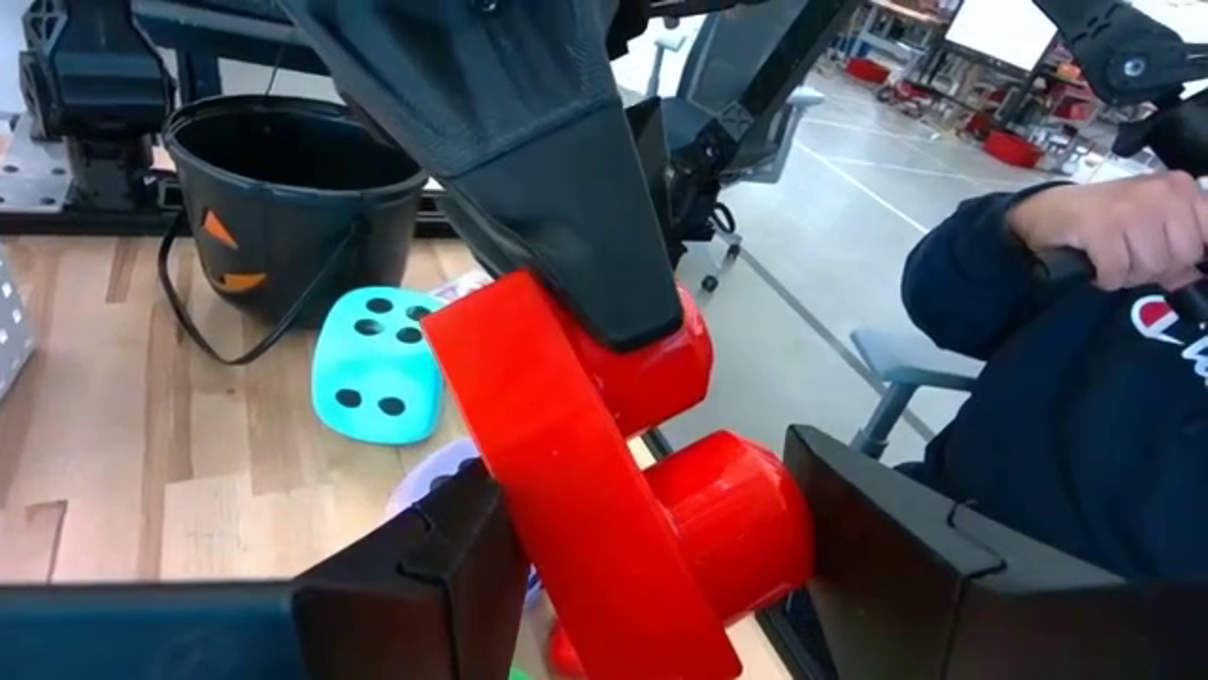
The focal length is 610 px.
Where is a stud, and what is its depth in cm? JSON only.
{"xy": [755, 529], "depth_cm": 8.4}
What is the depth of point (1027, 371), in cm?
56.0
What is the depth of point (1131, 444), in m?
0.481
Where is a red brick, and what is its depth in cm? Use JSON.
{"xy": [569, 475], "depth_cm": 8.2}
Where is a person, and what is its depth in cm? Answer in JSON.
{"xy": [1057, 359], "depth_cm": 53.7}
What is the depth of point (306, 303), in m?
0.438
